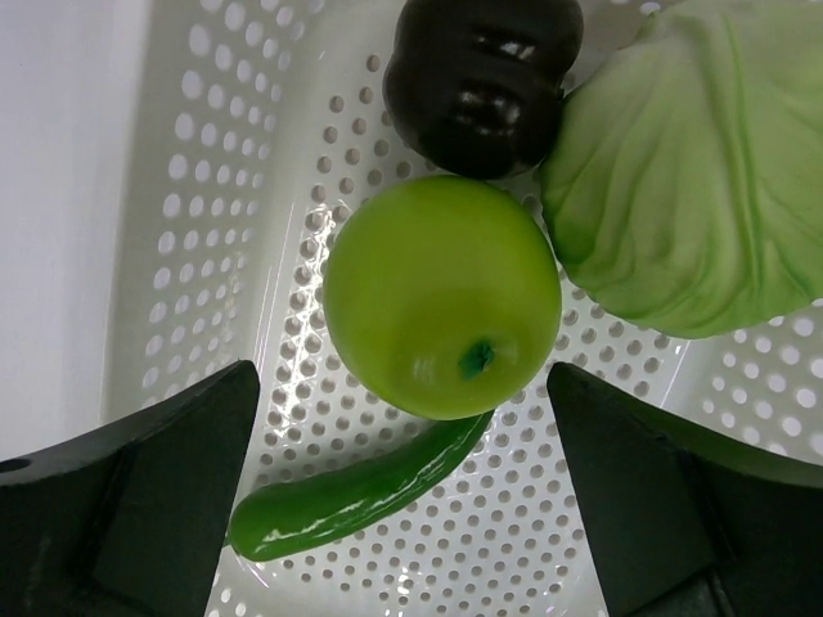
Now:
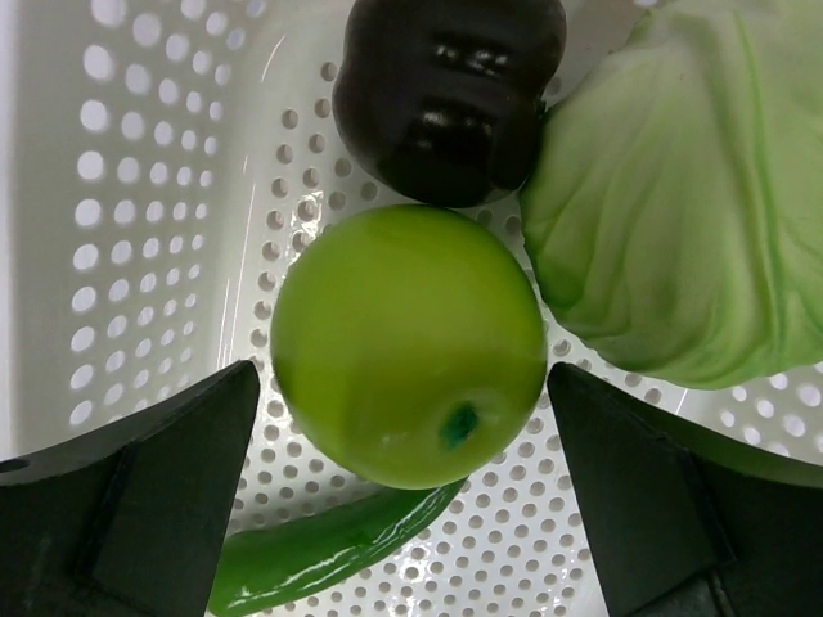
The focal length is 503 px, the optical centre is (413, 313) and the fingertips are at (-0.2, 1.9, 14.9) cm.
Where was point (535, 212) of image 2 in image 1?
[554, 180]
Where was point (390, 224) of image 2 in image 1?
[430, 187]
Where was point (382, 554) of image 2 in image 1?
[400, 504]
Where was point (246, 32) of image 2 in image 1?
[305, 26]
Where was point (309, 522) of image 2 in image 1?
[333, 475]
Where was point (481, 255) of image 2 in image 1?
[507, 215]
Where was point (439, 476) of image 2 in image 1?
[459, 406]
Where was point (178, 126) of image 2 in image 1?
[247, 102]
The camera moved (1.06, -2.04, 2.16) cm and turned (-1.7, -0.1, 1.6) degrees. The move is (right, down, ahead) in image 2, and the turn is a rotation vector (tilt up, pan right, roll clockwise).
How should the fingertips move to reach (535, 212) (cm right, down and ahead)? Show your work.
Match in image 1: (554, 180)
Lens distortion: small
Without the rotation = (554, 180) rotated by (1.7, 0.1, -1.6) degrees = (552, 160)
Shift in y = 160 - 212 = -52 px
Pixels from centre = 160 - 313 = -153 px
Depth = (focal length * move down - pixels from centre * move ahead) / shift = (503 * (-2.04) - (-153) * 2.16) / (-52) = (-1026.12 - (-330.48)) / (-52) = -695.64 / (-52) = 13.4 cm
Right of the camera = (x - centre x) * depth / focal length = (535 - 413) * 13.4 / 503 = 3.3 cm
Down from the camera = (y - centre y) * depth / focal length = (212 - 313) * 13.4 / 503 = -2.7 cm
Offset = (right, down, depth) - fingertips = (3.3, -2.7, 13.4) - (-0.2, 1.9, 14.9) = (3.5, -4.6, -1.5) cm
Between the fingers? no
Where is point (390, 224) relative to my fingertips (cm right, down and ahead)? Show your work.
Match in image 1: (430, 187)
Lens distortion: small
Without the rotation = (430, 187) rotated by (1.7, 0.1, -1.6) degrees = (427, 171)
Shift in y = 171 - 224 = -53 px
Pixels from centre = 171 - 313 = -142 px
Depth = (focal length * move down - pixels from centre * move ahead) / shift = (503 * (-2.04) - (-142) * 2.16) / (-53) = (-1026.12 - (-306.72)) / (-53) = -719.4 / (-53) = 13.6 cm
Right of the camera = (x - centre x) * depth / focal length = (390 - 413) * 13.6 / 503 = -0.6 cm
Down from the camera = (y - centre y) * depth / focal length = (224 - 313) * 13.6 / 503 = -2.4 cm
Offset = (right, down, depth) - fingertips = (-0.6, -2.4, 13.6) - (-0.2, 1.9, 14.9) = (-0.4, -4.3, -1.3) cm
Between the fingers? no
